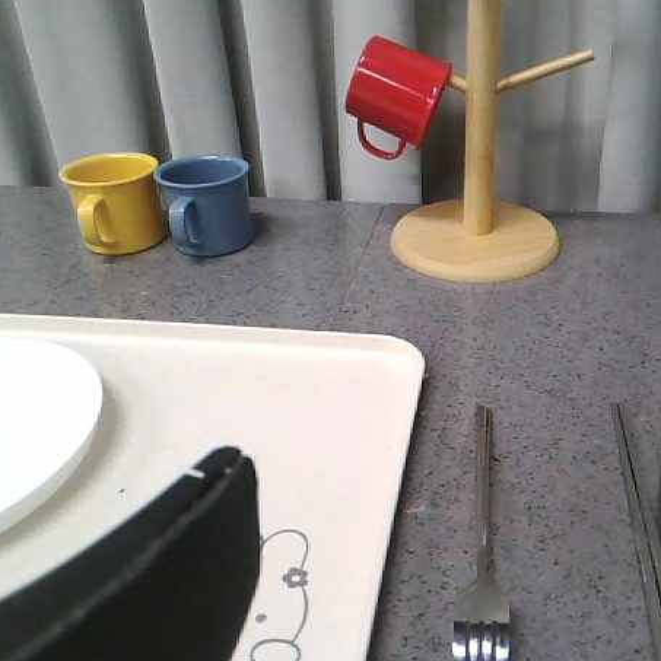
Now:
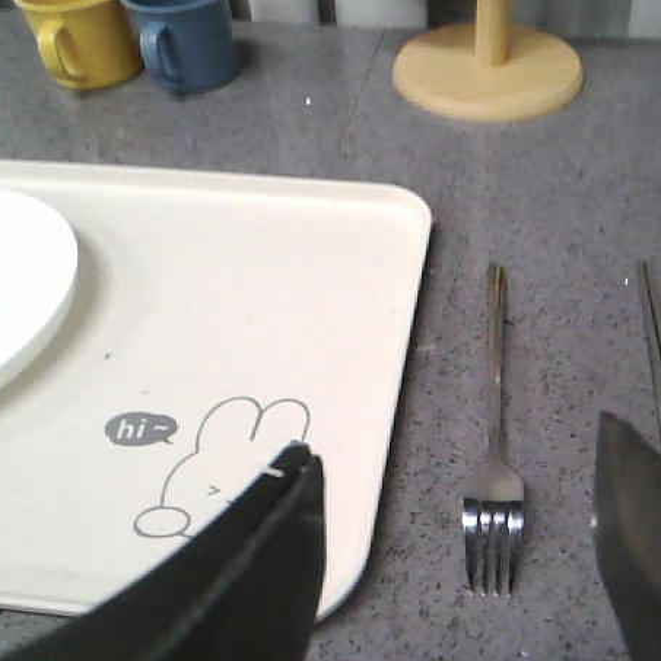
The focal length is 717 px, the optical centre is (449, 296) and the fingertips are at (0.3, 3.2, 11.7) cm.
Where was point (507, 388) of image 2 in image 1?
[494, 518]
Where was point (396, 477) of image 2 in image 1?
[389, 603]
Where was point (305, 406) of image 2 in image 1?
[305, 536]
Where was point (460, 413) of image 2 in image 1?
[450, 543]
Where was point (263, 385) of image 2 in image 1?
[265, 518]
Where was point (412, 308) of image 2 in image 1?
[406, 446]
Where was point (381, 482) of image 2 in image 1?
[376, 604]
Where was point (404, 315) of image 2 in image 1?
[399, 452]
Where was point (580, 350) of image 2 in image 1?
[561, 484]
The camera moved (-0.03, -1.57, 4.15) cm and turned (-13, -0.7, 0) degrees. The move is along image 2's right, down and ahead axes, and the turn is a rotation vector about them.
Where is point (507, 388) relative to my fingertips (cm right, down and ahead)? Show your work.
Same point in image 1: (494, 518)
Lens distortion: small
Without the rotation = (494, 518) rotated by (13, 0.7, 0) degrees = (501, 349)
Shift in y = 349 - 388 = -39 px
Pixels from centre = 349 - 296 = 53 px
Depth = (focal length · move down - pixels from centre · move ahead) / shift = (717 · (-1.57) - 53 · 4.15) / (-39) = (-1125.69 - 219.95) / (-39) = -1345.64 / (-39) = 34.5 cm
Right of the camera = (x - centre x) · depth / focal length = (507 - 449) · 34.5 / 717 = 2.8 cm
Down from the camera = (y - centre y) · depth / focal length = (388 - 296) · 34.5 / 717 = 4.4 cm
Offset = (right, down, depth) - fingertips = (2.8, 4.4, 34.5) - (0.3, 3.2, 11.7) = (2.5, 1.2, 22.8) cm
Between the fingers? no
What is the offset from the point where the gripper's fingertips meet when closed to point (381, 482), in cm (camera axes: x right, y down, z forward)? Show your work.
Same point in image 1: (376, 604)
Lens distortion: small
Without the rotation = (376, 604) rotated by (13, 0.7, 0) degrees = (389, 425)
Shift in y = 425 - 482 = -57 px
Pixels from centre = 425 - 296 = 129 px
Depth = (focal length · move down - pixels from centre · move ahead) / shift = (717 · (-1.57) - 129 · 4.15) / (-57) = (-1125.69 - 535.35) / (-57) = -1661.04 / (-57) = 29.1 cm
Right of the camera = (x - centre x) · depth / focal length = (381 - 449) · 29.1 / 717 = -2.8 cm
Down from the camera = (y - centre y) · depth / focal length = (482 - 296) · 29.1 / 717 = 7.5 cm
Offset = (right, down, depth) - fingertips = (-2.8, 7.5, 29.1) - (0.3, 3.2, 11.7) = (-3.1, 4.3, 17.4) cm
Between the fingers? no
